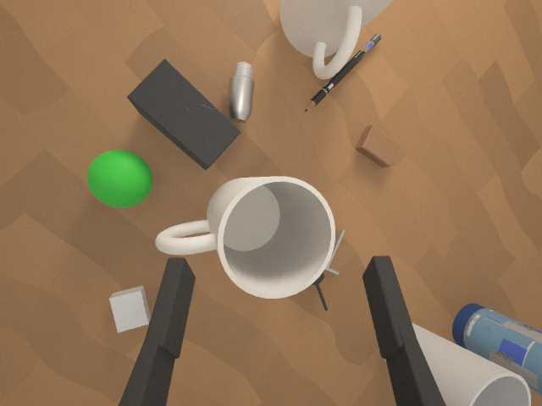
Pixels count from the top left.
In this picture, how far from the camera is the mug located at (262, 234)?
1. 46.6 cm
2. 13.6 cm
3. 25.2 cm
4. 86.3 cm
3
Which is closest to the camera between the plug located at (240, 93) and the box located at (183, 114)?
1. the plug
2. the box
2
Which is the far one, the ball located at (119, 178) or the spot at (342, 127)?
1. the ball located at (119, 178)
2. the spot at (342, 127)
2
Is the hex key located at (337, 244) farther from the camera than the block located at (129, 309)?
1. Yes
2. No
1
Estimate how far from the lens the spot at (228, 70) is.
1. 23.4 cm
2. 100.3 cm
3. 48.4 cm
1
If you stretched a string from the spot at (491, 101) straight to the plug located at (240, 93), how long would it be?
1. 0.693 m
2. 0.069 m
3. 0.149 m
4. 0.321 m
4
